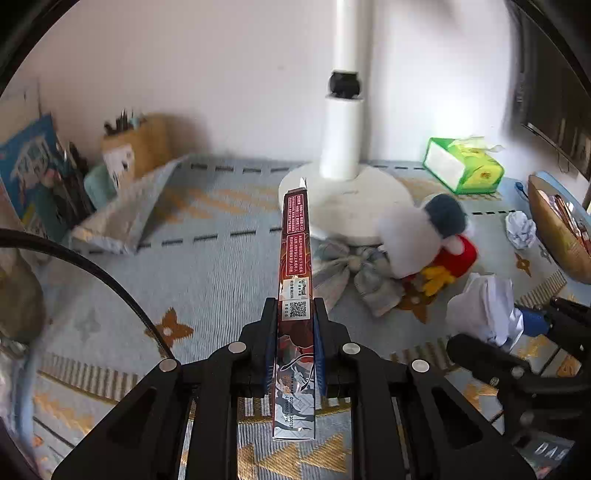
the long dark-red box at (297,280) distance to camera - 11.9 centimetres
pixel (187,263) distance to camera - 19.8 centimetres
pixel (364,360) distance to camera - 6.9 centimetres
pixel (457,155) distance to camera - 25.5 centimetres
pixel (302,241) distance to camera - 13.7 centimetres
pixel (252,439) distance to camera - 9.7 centimetres
